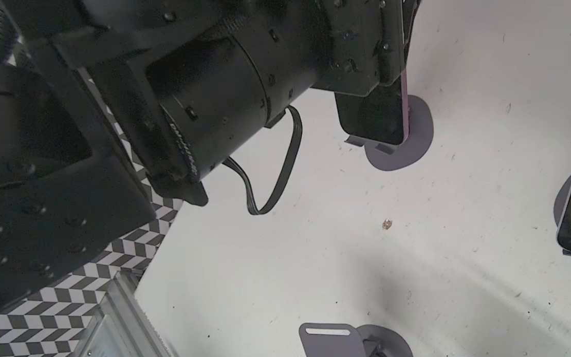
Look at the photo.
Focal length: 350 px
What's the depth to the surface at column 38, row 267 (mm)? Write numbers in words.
one hundred thirty-four millimetres
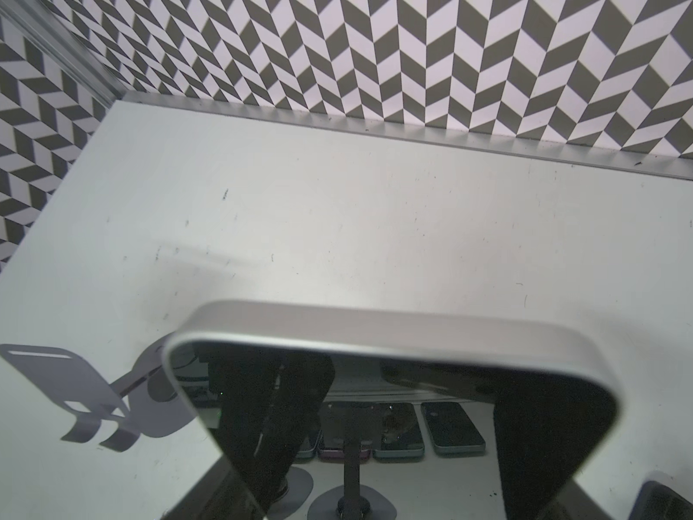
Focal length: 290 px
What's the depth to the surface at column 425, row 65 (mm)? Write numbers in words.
two hundred eighty millimetres
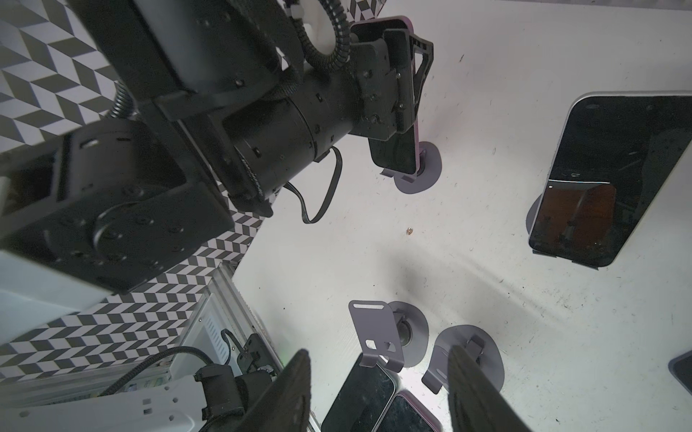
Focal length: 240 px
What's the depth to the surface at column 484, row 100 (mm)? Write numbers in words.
three hundred seventy-one millimetres
